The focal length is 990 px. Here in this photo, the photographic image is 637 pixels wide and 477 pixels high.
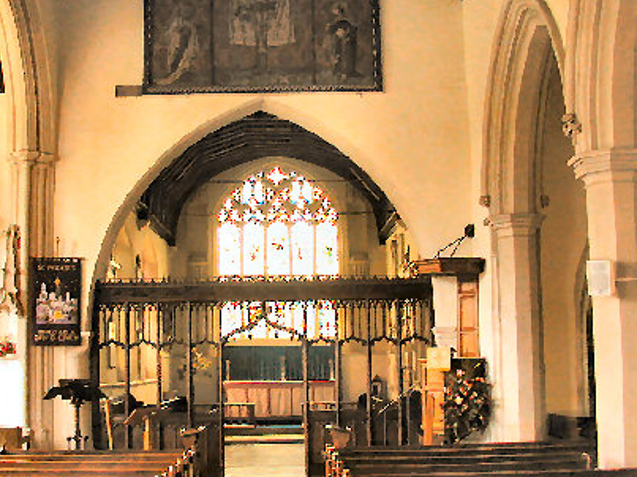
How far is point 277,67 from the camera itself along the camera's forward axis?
42.5ft

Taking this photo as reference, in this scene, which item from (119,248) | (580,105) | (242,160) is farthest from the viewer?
(242,160)

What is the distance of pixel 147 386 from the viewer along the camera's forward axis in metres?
19.7

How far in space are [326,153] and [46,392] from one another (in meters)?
10.2

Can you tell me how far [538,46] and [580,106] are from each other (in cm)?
266

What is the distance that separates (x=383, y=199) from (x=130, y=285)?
29.7 ft

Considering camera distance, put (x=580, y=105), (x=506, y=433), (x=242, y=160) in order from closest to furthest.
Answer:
(x=580, y=105) → (x=506, y=433) → (x=242, y=160)

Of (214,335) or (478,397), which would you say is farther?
(214,335)

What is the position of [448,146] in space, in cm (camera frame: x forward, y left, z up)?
(1295, -167, 119)

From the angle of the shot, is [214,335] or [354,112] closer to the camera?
[354,112]

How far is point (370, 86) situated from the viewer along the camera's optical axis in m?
13.0

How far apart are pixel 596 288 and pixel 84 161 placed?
24.0 feet

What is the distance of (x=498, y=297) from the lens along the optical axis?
11.6 m

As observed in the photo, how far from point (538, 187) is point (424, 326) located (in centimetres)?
265

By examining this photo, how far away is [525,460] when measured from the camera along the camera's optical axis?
291 inches

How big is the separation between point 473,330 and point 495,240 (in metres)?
1.29

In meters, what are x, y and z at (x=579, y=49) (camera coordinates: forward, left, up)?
(8.35, -2.15, 1.56)

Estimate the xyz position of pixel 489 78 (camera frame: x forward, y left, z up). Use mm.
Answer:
(11645, -1971, 1854)

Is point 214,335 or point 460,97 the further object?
point 214,335

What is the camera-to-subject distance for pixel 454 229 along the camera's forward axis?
42.0ft

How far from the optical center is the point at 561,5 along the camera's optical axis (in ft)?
29.4

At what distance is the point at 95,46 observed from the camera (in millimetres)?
12878

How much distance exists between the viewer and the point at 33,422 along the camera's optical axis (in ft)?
39.3
